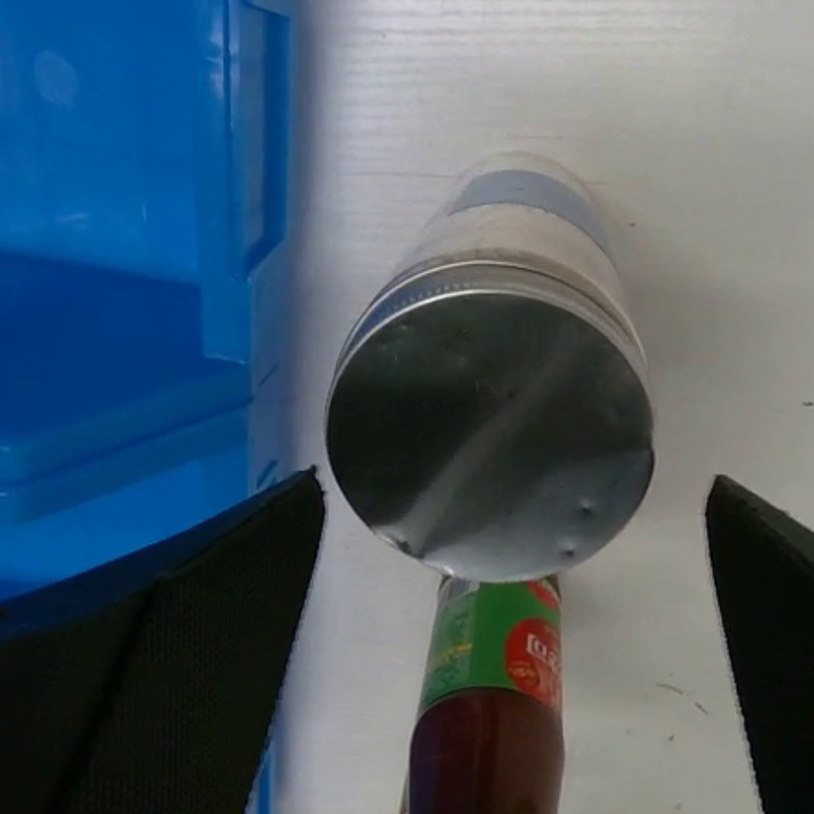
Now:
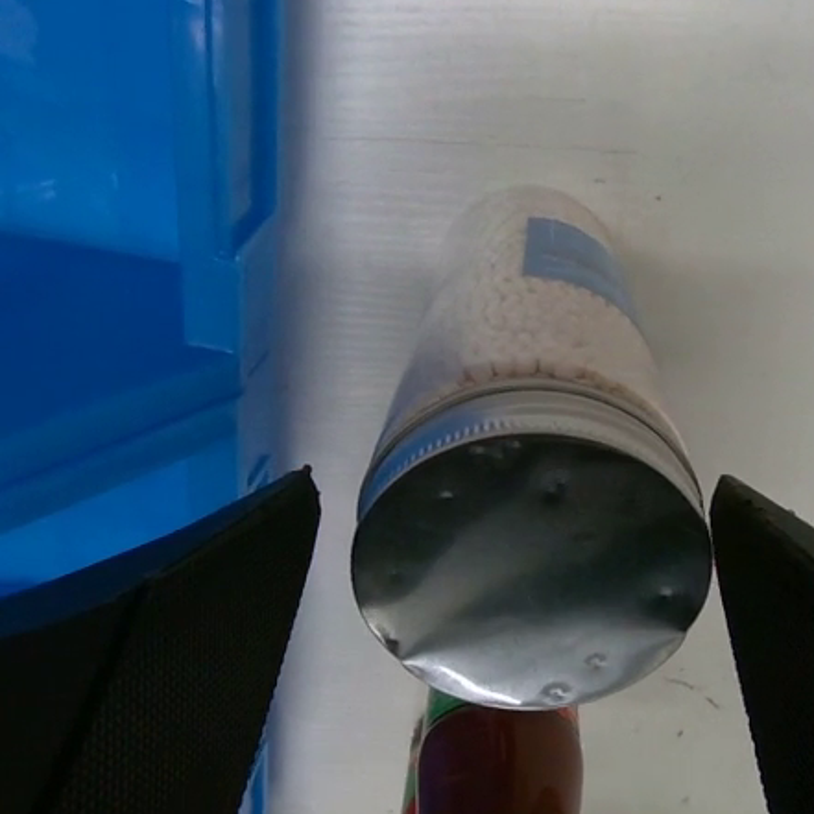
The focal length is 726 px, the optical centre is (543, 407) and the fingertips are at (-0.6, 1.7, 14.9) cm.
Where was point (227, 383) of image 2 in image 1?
[240, 390]
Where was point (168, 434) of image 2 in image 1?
[186, 435]
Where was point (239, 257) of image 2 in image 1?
[251, 278]
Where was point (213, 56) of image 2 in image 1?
[230, 102]
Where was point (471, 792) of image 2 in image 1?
[455, 770]
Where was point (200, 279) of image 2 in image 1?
[216, 298]
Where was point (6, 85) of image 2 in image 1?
[49, 129]
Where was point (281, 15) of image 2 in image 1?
[291, 66]
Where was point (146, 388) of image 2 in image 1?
[167, 393]
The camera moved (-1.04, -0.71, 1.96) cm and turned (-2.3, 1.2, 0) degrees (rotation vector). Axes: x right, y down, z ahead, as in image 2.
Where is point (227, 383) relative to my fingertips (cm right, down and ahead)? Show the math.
Match in image 1: (240, 390)
Lens distortion: small
With the camera's turn undone = (240, 390) rotated by (2.3, -1.2, 0) degrees = (221, 361)
Parallax in y = 361 - 383 = -22 px
Pixels from centre = 361 - 407 = -46 px
Depth = (focal length · move down - pixels from centre · move ahead) / parallax = (726 · (-0.71) - (-46) · 1.96) / (-22) = (-515.46 - (-90.16)) / (-22) = -425.3 / (-22) = 19.3 cm
Right of the camera = (x - centre x) · depth / focal length = (227 - 543) · 19.3 / 726 = -8.4 cm
Down from the camera = (y - centre y) · depth / focal length = (383 - 407) · 19.3 / 726 = -0.6 cm
Offset = (right, down, depth) - fingertips = (-8.4, -0.6, 19.3) - (-0.6, 1.7, 14.9) = (-7.8, -2.3, 4.4) cm
Would the fingertips close on that exact spot? no
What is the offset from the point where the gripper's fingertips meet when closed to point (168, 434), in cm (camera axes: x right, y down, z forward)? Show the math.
Match in image 1: (186, 435)
Lens distortion: small
With the camera's turn undone = (186, 435) rotated by (2.3, -1.2, 0) degrees = (167, 406)
Parallax in y = 406 - 434 = -28 px
Pixels from centre = 406 - 407 = -1 px
Depth = (focal length · move down - pixels from centre · move ahead) / parallax = (726 · (-0.71) - (-1) · 1.96) / (-28) = (-515.46 - (-1.96)) / (-28) = -513.5 / (-28) = 18.3 cm
Right of the camera = (x - centre x) · depth / focal length = (168 - 543) · 18.3 / 726 = -9.5 cm
Down from the camera = (y - centre y) · depth / focal length = (434 - 407) · 18.3 / 726 = 0.7 cm
Offset = (right, down, depth) - fingertips = (-9.5, 0.7, 18.3) - (-0.6, 1.7, 14.9) = (-8.9, -1.0, 3.4) cm
Would the fingertips close on that exact spot? no
